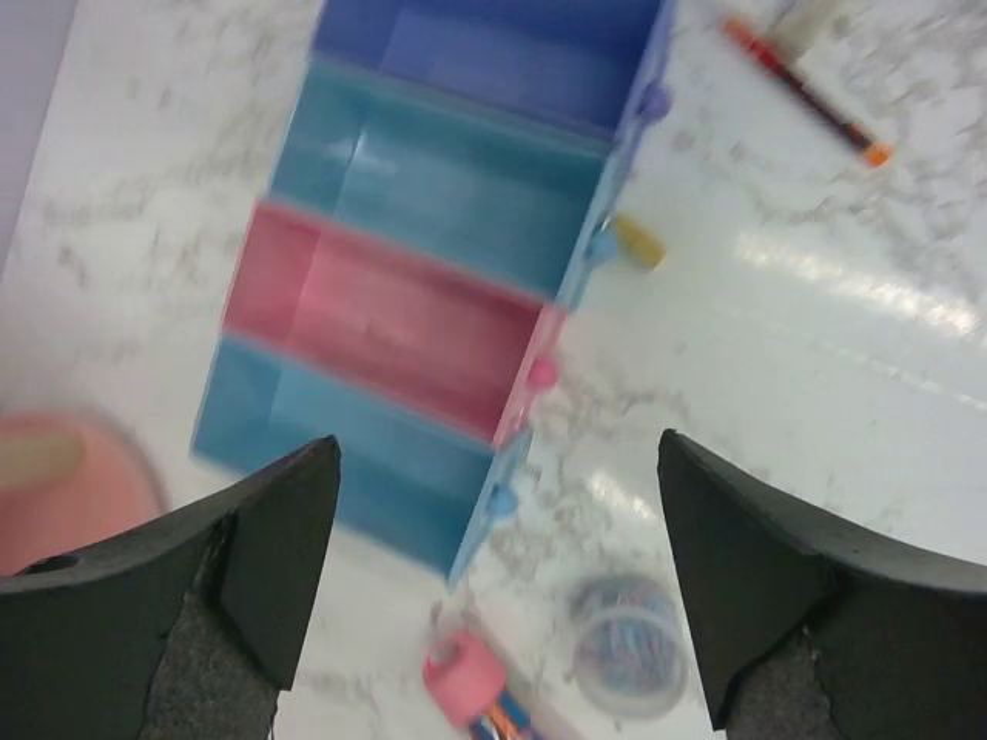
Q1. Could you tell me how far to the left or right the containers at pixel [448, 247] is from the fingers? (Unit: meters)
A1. 0.031 m to the left, approximately.

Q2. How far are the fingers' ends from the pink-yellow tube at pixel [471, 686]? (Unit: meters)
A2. Around 0.256 m, I'd say.

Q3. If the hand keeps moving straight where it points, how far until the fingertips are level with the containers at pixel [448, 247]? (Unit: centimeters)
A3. 21.2 cm in the pointing direction.

